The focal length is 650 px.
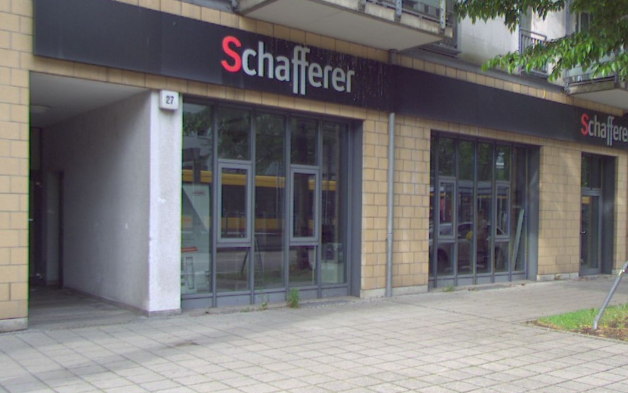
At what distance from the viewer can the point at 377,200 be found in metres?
11.3

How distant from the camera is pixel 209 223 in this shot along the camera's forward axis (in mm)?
9977

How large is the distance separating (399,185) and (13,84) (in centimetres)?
633

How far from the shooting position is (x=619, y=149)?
1623 cm

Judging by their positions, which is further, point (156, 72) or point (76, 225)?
point (76, 225)

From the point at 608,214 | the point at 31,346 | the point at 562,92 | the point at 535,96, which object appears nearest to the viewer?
the point at 31,346

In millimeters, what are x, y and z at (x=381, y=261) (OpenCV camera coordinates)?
(1183, 1100, 11272)

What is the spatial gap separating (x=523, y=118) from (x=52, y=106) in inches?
357

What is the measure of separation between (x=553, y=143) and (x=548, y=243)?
2.17 m

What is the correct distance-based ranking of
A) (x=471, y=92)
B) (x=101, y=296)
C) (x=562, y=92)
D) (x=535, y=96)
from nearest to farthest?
(x=101, y=296)
(x=471, y=92)
(x=535, y=96)
(x=562, y=92)

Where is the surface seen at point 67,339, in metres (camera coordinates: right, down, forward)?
(-2.72, 1.53, 7.32)

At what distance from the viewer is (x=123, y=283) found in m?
9.63

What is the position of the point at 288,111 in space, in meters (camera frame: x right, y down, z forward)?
(-0.38, -1.32, 10.59)

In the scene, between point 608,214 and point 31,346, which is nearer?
point 31,346

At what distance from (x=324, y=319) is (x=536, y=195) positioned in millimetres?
7722

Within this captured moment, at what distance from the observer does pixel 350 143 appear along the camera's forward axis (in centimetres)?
1139

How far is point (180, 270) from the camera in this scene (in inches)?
358

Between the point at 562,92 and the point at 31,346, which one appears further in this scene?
the point at 562,92

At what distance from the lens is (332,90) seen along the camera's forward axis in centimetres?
1047

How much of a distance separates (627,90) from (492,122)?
3.98 m

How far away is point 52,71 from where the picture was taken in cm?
813

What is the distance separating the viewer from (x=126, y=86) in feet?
29.4

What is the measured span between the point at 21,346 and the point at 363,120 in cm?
640
